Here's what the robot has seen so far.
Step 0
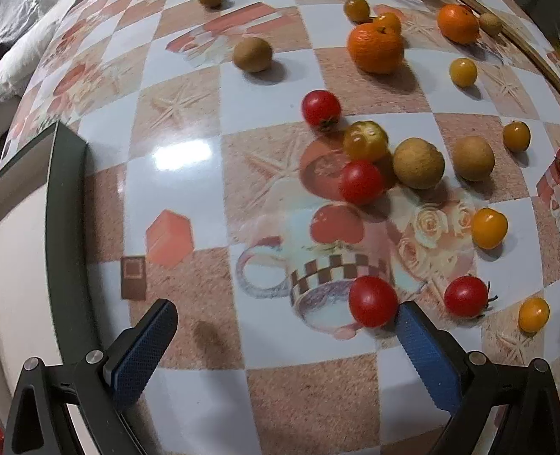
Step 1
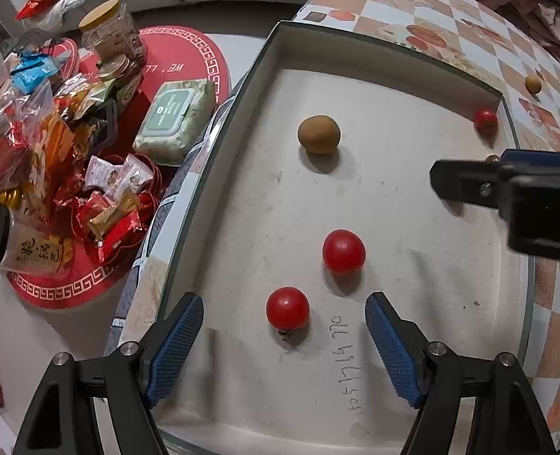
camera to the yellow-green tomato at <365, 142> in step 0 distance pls Approximately 11.3 cm.
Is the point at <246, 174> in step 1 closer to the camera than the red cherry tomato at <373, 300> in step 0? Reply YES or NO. NO.
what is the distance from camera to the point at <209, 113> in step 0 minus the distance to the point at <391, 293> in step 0 Approximately 4.3 cm.
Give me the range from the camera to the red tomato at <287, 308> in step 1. Approximately 11.9 cm.
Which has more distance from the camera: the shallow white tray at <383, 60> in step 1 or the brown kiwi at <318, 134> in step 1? The shallow white tray.
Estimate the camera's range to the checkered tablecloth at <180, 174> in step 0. Approximately 14.0 cm.
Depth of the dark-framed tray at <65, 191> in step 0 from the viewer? Approximately 12.5 cm.
